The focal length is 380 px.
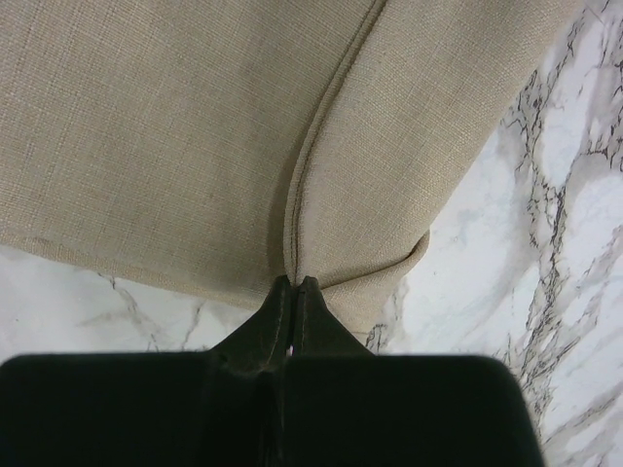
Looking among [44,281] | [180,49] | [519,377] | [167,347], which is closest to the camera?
[180,49]

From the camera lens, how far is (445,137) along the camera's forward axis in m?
0.160

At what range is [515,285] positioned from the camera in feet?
0.728

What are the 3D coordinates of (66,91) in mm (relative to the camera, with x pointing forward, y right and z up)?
(128, -84, 49)

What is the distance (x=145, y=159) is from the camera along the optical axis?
0.472 feet

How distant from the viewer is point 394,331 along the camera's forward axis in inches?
8.46

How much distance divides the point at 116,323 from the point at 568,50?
232mm

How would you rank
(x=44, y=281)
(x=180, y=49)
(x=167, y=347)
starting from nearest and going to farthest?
(x=180, y=49) < (x=44, y=281) < (x=167, y=347)

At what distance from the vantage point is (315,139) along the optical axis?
15.5 cm

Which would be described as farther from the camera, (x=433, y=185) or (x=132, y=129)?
(x=433, y=185)

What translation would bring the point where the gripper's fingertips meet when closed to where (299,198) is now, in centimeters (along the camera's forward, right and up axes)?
(1.2, 0.0, 3.5)

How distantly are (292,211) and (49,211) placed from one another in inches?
3.65

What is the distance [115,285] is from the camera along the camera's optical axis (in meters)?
0.162

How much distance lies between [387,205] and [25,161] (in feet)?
0.456

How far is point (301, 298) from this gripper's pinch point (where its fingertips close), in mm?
30

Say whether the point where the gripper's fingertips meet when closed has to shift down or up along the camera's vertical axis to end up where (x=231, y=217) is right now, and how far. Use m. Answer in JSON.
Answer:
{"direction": "up", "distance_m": 0.027}

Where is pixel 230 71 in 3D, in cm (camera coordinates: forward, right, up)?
(13.8, -3.1, 6.0)

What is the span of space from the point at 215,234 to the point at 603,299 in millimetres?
250

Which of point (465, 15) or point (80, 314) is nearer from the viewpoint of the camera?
point (465, 15)

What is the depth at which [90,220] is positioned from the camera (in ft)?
0.485

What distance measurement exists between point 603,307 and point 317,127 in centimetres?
23.5

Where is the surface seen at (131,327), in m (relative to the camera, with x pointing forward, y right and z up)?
(0.173, -0.083, -0.042)

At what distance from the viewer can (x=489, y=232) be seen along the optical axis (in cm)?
19.9

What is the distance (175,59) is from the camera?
5.20 inches

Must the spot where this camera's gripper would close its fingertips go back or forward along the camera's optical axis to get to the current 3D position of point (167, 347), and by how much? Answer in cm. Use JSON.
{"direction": "forward", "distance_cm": 3.4}

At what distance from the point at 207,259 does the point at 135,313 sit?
4.2 cm

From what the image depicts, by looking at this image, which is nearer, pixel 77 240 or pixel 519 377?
pixel 77 240
